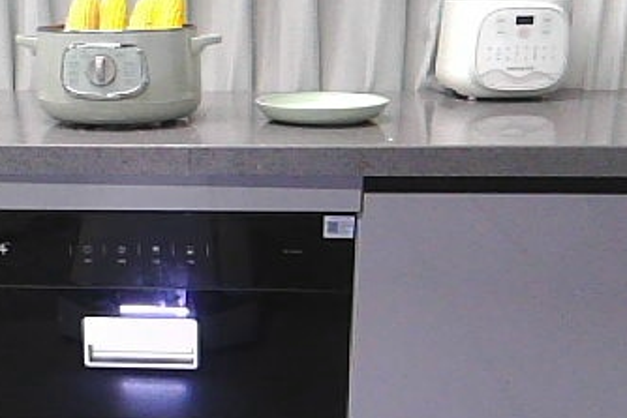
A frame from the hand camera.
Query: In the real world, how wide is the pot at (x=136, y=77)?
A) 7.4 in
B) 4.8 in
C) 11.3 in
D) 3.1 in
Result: B
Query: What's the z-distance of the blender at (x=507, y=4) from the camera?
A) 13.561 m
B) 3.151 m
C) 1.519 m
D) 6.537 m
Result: C
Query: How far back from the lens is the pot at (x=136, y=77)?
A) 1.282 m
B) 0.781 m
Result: A
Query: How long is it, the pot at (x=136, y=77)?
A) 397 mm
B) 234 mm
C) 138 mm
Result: B
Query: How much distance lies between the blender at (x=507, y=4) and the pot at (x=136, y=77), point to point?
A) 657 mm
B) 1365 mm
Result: A
